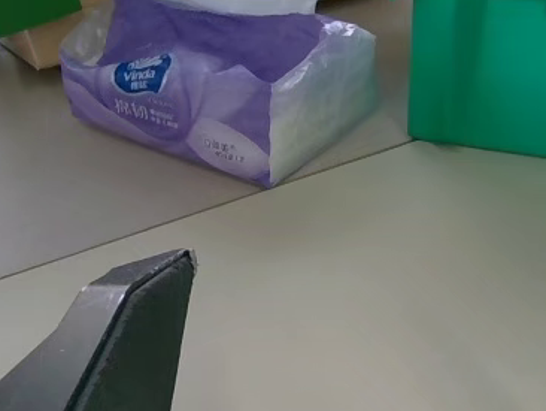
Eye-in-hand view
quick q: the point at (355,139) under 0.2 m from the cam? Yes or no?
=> No
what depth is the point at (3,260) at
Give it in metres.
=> 0.236
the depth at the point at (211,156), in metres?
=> 0.261
